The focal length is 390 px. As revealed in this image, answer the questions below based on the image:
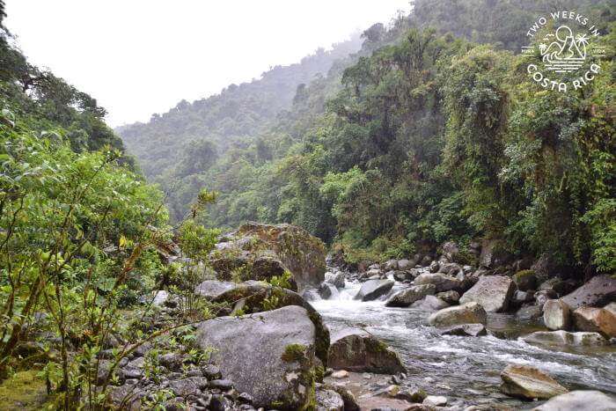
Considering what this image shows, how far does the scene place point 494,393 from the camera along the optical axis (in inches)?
220

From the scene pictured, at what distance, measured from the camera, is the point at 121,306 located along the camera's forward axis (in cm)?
573

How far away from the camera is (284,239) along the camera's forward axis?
15.4 metres

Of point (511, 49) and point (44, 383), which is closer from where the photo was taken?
point (44, 383)

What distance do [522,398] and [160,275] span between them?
6.09 m

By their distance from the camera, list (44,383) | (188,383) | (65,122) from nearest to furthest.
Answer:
(44,383) → (188,383) → (65,122)

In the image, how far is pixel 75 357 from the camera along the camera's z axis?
2.09m

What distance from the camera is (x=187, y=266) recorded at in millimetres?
5402

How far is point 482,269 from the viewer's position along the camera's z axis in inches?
613

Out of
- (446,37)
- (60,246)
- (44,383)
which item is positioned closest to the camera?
(60,246)

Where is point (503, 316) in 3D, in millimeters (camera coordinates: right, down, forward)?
(5318, 3011, 10703)

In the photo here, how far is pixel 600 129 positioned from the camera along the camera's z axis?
407 inches

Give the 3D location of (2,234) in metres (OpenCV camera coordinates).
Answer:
(-1.71, 0.16, 2.21)

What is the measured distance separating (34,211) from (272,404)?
2.72 metres

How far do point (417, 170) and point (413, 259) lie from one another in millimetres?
6905

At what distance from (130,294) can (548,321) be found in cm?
896

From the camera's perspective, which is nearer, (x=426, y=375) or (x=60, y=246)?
(x=60, y=246)

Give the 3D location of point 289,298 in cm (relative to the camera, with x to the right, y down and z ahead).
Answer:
(-29, 144, 610)

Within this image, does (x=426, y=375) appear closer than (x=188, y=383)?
No

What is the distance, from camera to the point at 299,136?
62188 mm

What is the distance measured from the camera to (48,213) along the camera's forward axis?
207cm

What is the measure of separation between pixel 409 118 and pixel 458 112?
11.2 m

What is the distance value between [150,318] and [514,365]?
5240 millimetres
